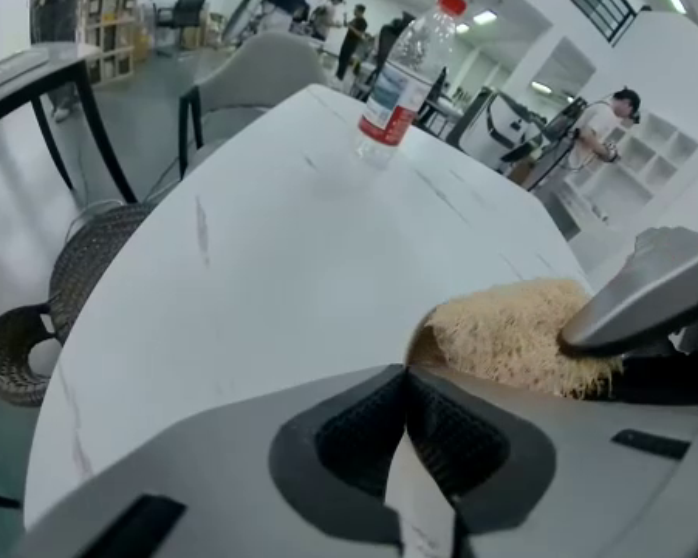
Relative to the camera, the spot at (220, 279) sits at a depth of 15 centimetres.
The depth of the spot at (590, 209) is 120 centimetres.
The distance of the spot at (590, 209) from the spot at (220, 279) is about 233 centimetres.
By my estimate, the spot at (335, 68) is 382 centimetres from the camera.
From the lens, the spot at (457, 275) is about 23 centimetres away.
Weighing the spot at (339, 113) against the spot at (576, 331) for camera distance, the nearer is the spot at (576, 331).
Measured in 3D, the distance from the spot at (582, 316) to the spot at (335, 68) is 579 centimetres.
The spot at (582, 316) has a depth from the camera of 7 centimetres.
